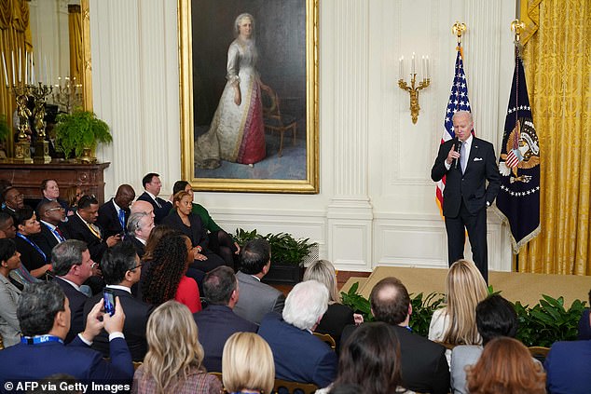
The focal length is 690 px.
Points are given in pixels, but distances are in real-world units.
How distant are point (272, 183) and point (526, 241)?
3.22 m

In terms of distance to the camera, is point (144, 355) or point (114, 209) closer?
point (144, 355)

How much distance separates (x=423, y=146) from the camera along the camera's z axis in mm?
8461

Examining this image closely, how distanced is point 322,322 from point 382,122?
4808 millimetres

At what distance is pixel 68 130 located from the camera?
910cm

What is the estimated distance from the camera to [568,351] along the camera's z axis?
319 centimetres

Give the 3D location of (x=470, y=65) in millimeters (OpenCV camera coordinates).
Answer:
(2061, -1550, 8141)

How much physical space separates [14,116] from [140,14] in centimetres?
305

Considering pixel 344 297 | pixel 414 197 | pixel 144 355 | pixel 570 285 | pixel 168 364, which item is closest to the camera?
pixel 168 364

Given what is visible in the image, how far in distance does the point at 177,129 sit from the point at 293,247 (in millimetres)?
2293

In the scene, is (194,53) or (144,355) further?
(194,53)

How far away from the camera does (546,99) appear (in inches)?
310

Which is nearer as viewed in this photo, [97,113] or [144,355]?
[144,355]

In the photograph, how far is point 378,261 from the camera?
344 inches

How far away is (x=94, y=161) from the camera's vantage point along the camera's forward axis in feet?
30.8

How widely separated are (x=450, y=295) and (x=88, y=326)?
1989 millimetres

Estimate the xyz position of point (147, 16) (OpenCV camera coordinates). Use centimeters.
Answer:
(-197, -241, 922)

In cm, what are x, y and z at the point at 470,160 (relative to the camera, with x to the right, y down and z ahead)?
(171, -35, 674)

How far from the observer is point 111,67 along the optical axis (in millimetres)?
9414

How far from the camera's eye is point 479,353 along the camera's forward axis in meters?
3.26

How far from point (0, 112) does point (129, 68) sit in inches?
108

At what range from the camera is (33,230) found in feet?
19.6

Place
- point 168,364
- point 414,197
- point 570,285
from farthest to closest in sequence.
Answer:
point 414,197, point 570,285, point 168,364
